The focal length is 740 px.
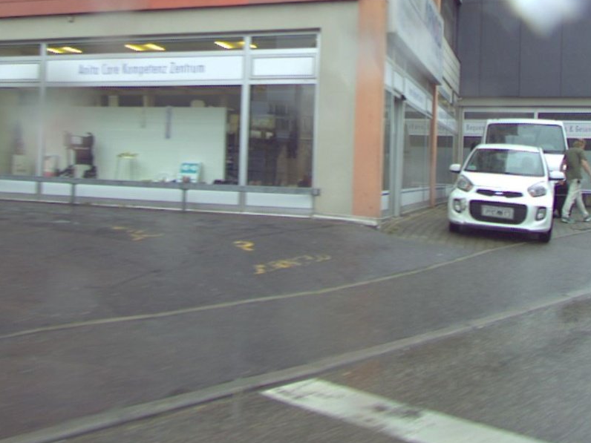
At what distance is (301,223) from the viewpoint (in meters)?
10.9

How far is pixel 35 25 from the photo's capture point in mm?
12955

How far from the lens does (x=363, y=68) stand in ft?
37.0

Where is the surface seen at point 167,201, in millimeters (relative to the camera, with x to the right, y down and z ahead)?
(-2196, -332, 12457)

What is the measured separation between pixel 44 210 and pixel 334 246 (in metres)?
4.77

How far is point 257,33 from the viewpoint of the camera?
1181 cm

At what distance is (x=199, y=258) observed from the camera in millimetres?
8544

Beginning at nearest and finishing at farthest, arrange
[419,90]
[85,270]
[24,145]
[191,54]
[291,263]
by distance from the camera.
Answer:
[85,270] < [291,263] < [191,54] < [24,145] < [419,90]

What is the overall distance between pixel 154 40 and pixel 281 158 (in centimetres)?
469

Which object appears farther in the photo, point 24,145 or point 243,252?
point 24,145

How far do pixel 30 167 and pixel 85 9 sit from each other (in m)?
3.34

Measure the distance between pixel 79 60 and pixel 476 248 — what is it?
24.5ft

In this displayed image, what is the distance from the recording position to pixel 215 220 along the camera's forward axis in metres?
10.8

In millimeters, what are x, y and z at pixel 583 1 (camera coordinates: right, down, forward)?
(9161, -6789, 23785)

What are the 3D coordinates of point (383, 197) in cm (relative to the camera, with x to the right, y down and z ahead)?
(134, -38, 1157)

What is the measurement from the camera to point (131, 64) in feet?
41.2

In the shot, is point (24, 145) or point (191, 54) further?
point (24, 145)

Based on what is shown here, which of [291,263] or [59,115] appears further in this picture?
[59,115]

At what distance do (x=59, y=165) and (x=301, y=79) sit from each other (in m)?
5.40

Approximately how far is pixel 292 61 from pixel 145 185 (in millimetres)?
3153

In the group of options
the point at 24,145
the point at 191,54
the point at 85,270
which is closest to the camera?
the point at 85,270

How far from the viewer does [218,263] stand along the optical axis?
8293 mm

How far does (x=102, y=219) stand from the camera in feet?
34.5
